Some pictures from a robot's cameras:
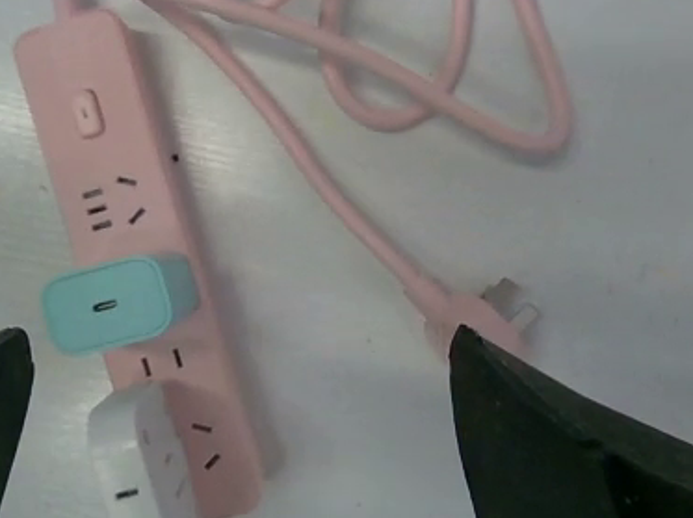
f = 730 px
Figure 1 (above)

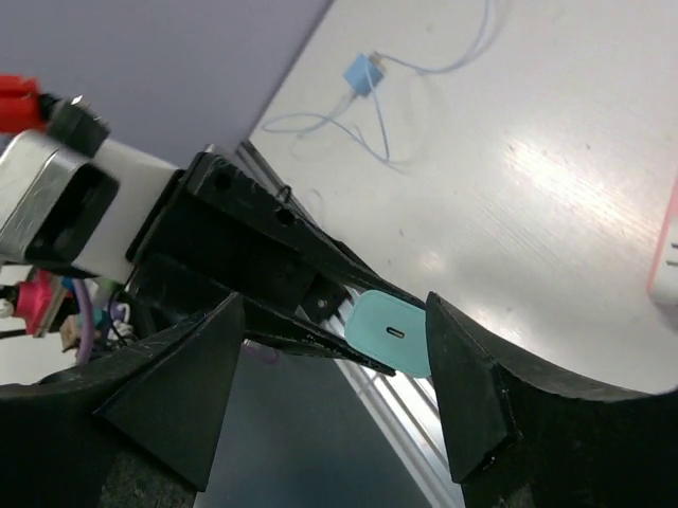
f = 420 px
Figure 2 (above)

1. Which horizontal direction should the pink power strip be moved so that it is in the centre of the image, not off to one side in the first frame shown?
right
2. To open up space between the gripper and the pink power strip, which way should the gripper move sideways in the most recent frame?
left
